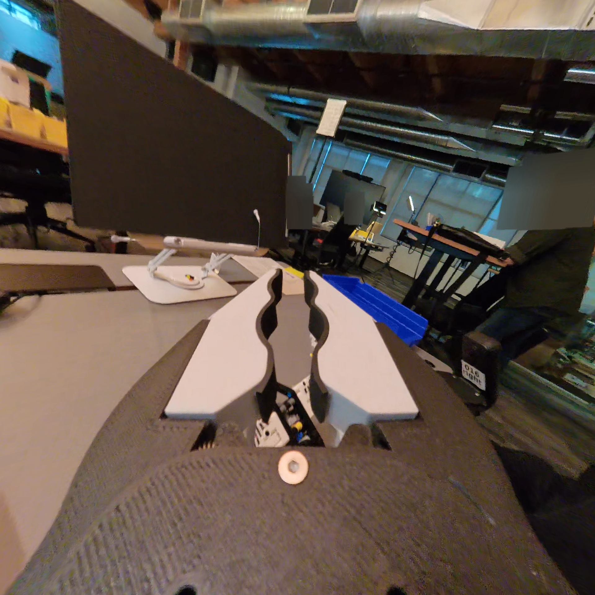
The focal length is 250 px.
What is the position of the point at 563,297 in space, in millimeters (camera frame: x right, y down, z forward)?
(1626, -1, 1525)

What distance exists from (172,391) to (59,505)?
0.25 m

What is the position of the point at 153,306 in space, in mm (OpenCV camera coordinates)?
(-279, 18, 485)

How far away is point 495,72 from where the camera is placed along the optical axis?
305.7cm

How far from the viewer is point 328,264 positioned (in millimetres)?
3492

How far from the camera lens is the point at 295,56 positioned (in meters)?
4.47

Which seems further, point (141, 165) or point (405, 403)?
point (141, 165)

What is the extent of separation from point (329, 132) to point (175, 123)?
101.58 inches

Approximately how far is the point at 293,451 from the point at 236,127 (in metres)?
0.62

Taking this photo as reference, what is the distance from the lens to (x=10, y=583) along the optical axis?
16.5 cm

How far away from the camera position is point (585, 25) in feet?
5.42

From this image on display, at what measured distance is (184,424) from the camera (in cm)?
6.2

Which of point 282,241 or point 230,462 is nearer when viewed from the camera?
point 230,462

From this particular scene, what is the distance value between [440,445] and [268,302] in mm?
72

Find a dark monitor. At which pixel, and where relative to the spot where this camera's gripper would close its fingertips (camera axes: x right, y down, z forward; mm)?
(161, 161), offset (-228, -214, 266)

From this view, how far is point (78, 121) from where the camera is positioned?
33.5 cm

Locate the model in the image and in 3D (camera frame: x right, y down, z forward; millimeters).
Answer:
[283,415], at (-15, 123, 261)

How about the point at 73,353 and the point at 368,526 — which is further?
the point at 73,353

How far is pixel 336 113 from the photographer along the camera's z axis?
2491 millimetres
